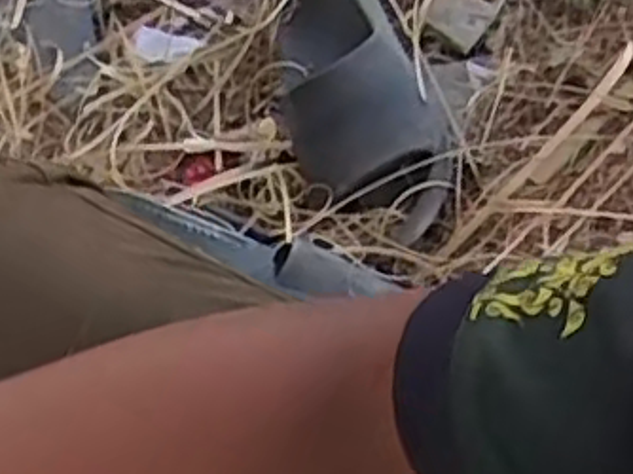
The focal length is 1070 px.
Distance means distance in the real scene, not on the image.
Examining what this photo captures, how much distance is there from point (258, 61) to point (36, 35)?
8.04 inches

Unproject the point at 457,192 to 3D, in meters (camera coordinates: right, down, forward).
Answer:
(0.111, -0.035, 0.839)

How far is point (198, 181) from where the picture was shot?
0.902 m

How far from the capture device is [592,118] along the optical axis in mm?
861

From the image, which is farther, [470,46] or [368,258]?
[470,46]

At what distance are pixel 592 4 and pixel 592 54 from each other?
0.151 ft

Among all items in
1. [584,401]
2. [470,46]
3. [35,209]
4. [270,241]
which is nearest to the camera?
[584,401]

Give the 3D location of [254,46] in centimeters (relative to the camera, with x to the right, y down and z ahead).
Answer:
(-5.6, -17.3, 97.2)

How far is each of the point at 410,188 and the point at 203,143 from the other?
195 mm

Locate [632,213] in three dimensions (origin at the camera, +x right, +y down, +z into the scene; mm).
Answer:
(246, -18, 832)

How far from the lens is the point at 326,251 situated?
0.796 metres

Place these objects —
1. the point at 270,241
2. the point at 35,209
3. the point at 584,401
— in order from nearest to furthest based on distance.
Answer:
the point at 584,401 → the point at 35,209 → the point at 270,241

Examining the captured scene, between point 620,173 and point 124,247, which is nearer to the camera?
point 124,247

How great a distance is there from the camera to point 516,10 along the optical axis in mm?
912

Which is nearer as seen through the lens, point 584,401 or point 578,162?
point 584,401

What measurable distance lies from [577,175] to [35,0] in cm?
51.6

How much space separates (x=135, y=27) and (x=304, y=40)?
6.24 inches

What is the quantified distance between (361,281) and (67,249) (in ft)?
1.402

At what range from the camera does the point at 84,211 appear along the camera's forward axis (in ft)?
1.380

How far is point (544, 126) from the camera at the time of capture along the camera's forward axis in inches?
34.29

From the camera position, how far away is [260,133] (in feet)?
3.023

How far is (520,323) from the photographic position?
0.984ft

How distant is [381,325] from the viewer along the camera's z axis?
0.343 meters
